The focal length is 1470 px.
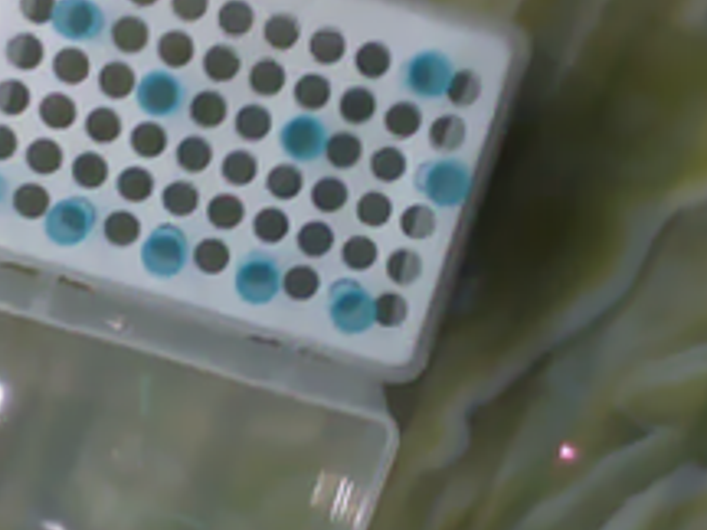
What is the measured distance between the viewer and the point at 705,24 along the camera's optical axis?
387 mm

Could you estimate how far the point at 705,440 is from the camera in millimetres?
401

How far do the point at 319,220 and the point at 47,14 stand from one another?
2.96 inches

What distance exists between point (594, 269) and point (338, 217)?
0.095m

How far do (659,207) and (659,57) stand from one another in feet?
0.127

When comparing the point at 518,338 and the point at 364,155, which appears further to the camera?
the point at 518,338

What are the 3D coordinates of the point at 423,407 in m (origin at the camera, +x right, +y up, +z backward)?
(0.019, -0.038, -0.393)

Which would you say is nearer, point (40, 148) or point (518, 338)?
point (40, 148)

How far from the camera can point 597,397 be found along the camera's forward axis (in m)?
0.397

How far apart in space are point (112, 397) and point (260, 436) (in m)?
0.040

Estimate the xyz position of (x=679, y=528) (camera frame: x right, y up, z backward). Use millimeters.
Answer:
(87, -71, -404)

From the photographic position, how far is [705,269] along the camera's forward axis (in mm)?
395

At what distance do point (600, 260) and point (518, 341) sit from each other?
0.030 meters

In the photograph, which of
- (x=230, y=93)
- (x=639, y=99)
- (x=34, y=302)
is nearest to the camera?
(x=230, y=93)

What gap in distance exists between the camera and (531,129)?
386 millimetres

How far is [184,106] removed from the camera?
0.320 metres

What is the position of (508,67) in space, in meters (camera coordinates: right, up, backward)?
(0.034, 0.043, -0.327)

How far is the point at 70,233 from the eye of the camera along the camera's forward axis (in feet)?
1.038

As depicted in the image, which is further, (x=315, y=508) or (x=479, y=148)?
(x=315, y=508)

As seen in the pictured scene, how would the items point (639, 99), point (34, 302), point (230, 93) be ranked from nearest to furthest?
point (230, 93) < point (34, 302) < point (639, 99)

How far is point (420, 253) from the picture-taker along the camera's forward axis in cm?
32.8

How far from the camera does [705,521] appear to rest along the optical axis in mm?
404

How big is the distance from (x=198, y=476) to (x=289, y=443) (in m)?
0.026
